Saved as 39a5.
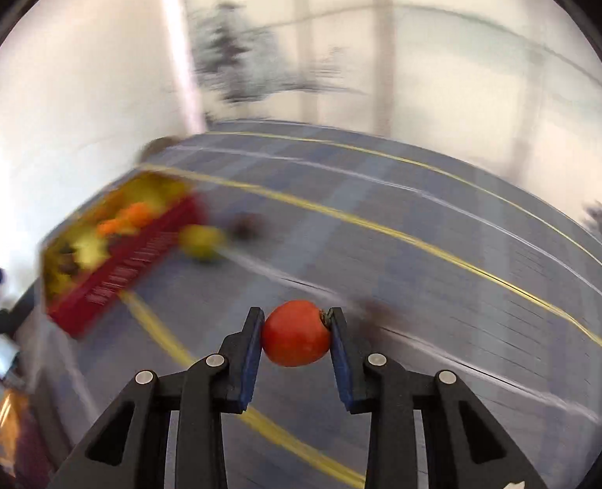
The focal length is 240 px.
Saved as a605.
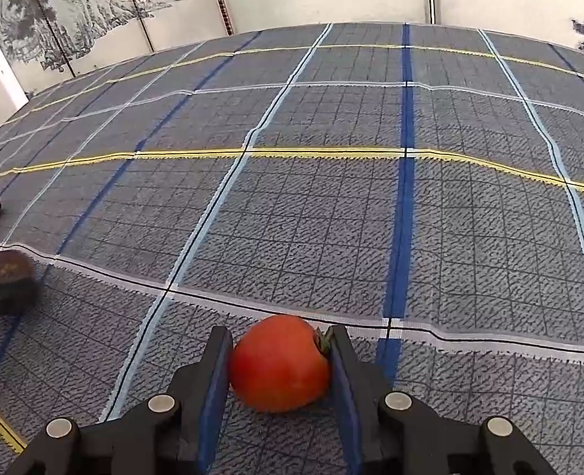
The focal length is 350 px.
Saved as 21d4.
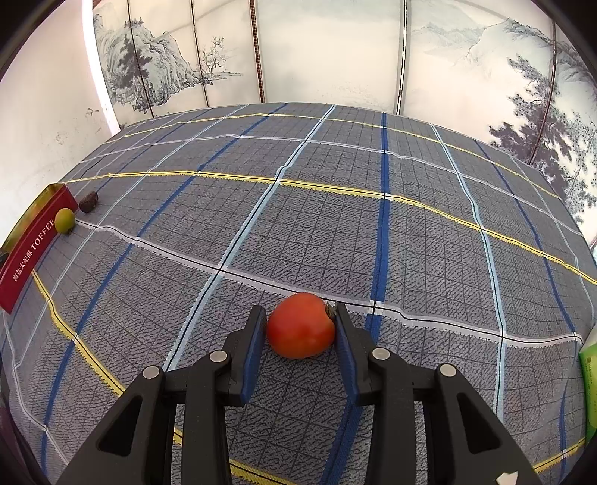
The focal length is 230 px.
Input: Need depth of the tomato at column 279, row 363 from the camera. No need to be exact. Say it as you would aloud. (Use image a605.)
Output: four inches
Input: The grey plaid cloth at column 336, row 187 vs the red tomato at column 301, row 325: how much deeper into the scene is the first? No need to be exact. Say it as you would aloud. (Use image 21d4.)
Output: four inches
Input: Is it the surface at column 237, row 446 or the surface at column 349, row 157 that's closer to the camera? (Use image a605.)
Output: the surface at column 237, row 446
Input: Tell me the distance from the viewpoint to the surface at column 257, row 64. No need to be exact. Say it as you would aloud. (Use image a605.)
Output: fourteen inches
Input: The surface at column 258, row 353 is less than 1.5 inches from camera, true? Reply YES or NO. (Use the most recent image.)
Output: NO
